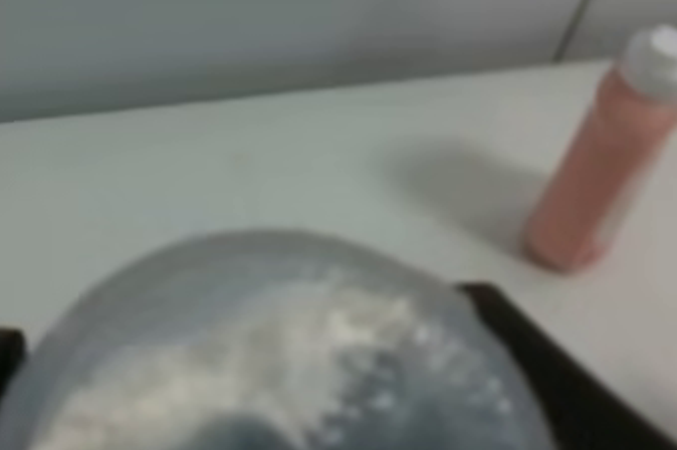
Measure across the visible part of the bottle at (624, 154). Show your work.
True size ≈ 3.2 cm
Opposite edges: (580, 127), (648, 170)
Apparent size = √((648 - 580)² + (170 - 127)²) = 80 px
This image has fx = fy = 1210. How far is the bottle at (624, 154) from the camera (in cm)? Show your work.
Depth = focal length · true size / apparent size = 1210 · 3.2 / 80 = 48.4 cm
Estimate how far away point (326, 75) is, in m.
0.627
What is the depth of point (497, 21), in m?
0.655
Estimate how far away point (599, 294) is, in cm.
55.7
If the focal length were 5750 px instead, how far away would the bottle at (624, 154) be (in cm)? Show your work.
Depth = focal length · true size / apparent size = 5750 · 3.2 / 80 = 230.0 cm
